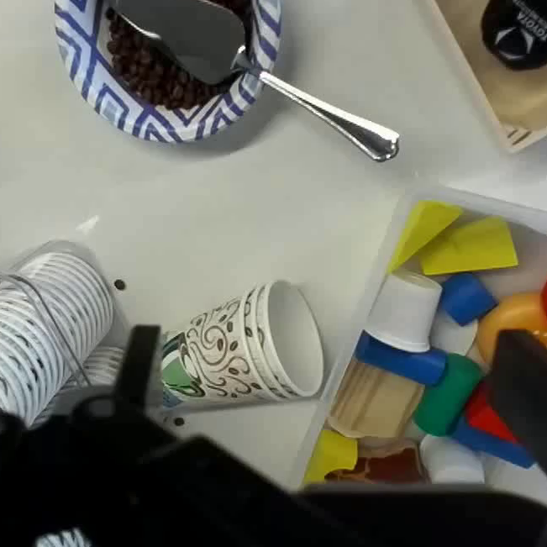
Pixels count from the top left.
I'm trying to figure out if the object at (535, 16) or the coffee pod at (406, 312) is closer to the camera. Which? the object at (535, 16)
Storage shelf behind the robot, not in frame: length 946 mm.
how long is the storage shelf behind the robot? 946 mm
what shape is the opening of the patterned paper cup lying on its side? The opening is round.
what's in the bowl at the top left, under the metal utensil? It's holding dark brown coffee beans.
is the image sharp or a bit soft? It's a bit soft, with fine detail slightly blurred.
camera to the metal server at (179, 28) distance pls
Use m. about 0.406 meters
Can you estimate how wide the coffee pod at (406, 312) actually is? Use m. about 0.042 meters
